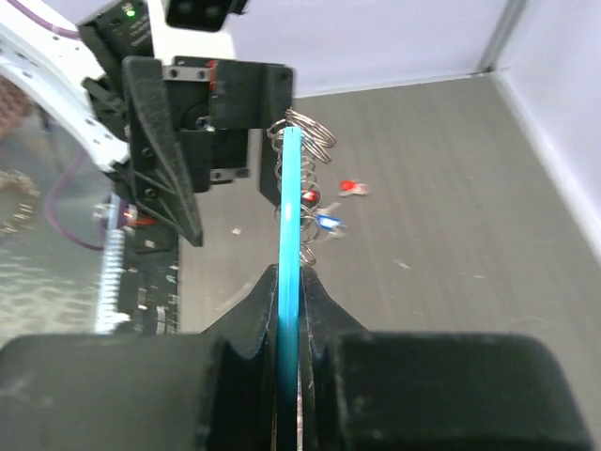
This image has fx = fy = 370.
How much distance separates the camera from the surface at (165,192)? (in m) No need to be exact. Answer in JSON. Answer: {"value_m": 0.25}
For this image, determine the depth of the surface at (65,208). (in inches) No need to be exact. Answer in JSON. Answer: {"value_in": 27}
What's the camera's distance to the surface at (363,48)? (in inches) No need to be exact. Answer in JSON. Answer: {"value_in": 32}
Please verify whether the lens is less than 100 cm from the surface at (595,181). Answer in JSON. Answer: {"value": true}
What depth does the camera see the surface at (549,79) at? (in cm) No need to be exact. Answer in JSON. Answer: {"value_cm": 71}
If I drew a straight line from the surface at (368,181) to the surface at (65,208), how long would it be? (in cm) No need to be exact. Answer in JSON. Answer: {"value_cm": 58}
